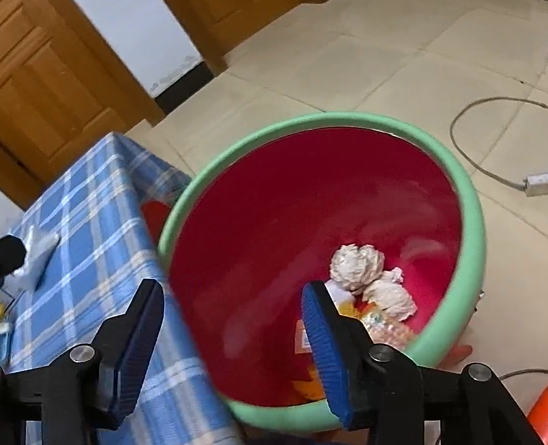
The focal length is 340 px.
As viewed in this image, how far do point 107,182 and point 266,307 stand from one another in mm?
234

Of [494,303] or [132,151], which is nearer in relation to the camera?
[132,151]

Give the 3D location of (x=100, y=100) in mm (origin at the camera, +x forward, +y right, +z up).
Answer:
(1696, -987, 696)

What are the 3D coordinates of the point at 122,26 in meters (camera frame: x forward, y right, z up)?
(1.366, -0.731, 0.970)

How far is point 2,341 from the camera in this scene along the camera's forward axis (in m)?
0.26

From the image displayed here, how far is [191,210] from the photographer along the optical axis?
29.8 cm

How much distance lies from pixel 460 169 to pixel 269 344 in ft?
0.94

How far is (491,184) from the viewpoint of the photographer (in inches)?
28.81

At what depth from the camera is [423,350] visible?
0.454ft

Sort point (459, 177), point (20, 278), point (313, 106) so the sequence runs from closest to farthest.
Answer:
point (459, 177) < point (20, 278) < point (313, 106)

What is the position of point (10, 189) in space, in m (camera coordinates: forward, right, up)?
(1.466, -1.437, 0.157)

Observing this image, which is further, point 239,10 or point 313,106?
point 239,10

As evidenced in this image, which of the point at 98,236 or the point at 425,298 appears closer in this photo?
the point at 98,236

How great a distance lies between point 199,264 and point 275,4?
217.8cm

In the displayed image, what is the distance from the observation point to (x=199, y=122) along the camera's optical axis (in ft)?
5.06

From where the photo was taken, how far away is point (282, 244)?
1.255ft

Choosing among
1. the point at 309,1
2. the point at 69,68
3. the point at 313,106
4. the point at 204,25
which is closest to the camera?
the point at 313,106

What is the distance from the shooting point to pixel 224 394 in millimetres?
178

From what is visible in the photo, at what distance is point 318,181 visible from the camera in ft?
1.08

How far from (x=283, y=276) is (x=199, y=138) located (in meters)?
1.18

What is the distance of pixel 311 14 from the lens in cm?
180.5

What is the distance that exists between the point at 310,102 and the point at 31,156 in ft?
5.49

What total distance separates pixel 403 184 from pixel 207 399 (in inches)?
8.77
